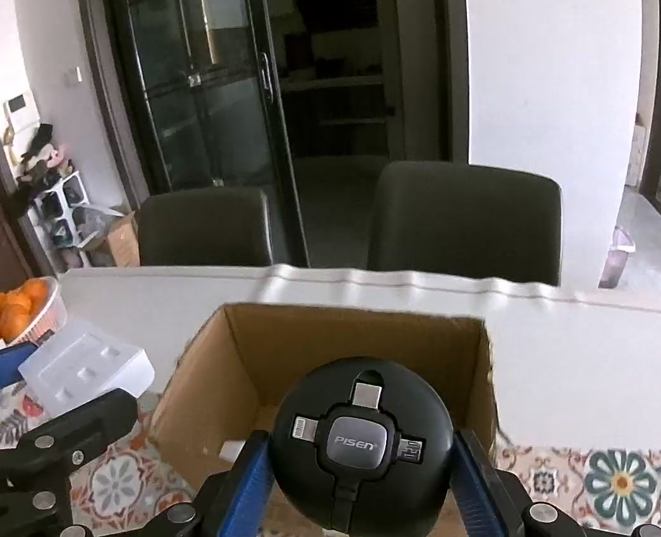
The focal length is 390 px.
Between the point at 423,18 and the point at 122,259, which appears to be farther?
the point at 122,259

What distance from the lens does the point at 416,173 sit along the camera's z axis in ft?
2.427

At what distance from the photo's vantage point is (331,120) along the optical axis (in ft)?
10.695

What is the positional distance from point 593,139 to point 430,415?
4.649 feet

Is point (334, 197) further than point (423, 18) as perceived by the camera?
Yes

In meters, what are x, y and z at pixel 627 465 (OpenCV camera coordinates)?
(0.313, 0.193, 0.280)

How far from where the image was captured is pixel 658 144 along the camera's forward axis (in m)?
2.386

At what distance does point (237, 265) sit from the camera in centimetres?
75.9

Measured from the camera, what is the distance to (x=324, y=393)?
0.349ft

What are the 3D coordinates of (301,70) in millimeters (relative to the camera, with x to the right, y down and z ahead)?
(-275, -1723, 3055)

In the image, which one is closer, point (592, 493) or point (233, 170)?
point (592, 493)

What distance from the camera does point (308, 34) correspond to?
2.857m

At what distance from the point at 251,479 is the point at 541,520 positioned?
6.8cm

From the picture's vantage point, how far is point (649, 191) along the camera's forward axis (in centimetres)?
262.9

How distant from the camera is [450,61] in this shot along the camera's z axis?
1.125 metres

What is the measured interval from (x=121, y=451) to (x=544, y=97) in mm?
1430

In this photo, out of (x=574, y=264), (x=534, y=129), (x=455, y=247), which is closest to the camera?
(x=455, y=247)

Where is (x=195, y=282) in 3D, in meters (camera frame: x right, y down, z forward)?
(-0.252, 0.019, 0.699)

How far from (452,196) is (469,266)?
5.52 inches

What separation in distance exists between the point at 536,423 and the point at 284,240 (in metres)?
1.605

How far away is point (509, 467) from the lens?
1.040ft

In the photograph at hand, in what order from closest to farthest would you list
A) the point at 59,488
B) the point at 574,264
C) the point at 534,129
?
the point at 59,488 < the point at 534,129 < the point at 574,264

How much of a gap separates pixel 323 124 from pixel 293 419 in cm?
345.7
